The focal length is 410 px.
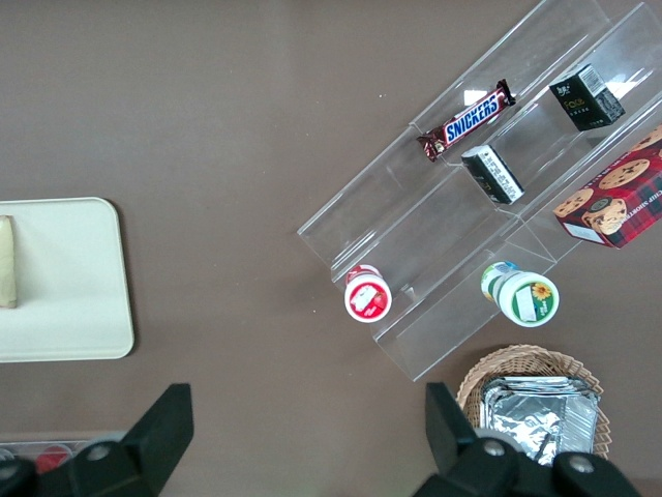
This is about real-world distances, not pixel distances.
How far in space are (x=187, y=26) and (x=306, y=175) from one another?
258 millimetres

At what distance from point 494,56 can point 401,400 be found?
1.720ft

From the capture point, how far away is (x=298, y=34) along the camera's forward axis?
0.567m

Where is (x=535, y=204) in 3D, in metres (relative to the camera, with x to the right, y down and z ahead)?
(0.235, -0.049, 0.489)

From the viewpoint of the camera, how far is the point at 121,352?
647mm

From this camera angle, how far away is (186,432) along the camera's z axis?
137mm

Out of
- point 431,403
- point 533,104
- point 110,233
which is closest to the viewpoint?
point 431,403

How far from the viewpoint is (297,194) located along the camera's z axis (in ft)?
1.976

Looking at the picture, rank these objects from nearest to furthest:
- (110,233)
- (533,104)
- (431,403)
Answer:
(431,403) < (533,104) < (110,233)

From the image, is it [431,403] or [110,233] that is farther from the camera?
[110,233]

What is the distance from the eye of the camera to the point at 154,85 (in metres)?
0.582

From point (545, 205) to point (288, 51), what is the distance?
392 mm

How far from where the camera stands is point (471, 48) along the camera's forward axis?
0.568 meters

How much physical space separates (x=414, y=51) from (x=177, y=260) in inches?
17.98

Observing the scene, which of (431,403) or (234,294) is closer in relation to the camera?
(431,403)

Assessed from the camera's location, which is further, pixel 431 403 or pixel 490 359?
pixel 490 359

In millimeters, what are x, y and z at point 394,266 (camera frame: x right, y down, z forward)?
(86, 32, 620)

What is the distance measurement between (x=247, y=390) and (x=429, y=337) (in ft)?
1.005

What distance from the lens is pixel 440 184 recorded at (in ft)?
1.946

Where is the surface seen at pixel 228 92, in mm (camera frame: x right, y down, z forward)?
(-154, -215, 580)

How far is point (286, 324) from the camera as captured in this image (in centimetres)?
63.5

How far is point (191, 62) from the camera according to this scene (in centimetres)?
57.5

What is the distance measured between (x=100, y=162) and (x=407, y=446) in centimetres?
64.2
